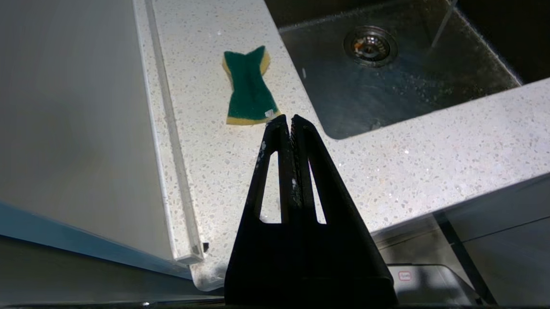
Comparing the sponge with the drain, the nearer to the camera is the sponge.
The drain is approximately 10.8 centimeters in width.
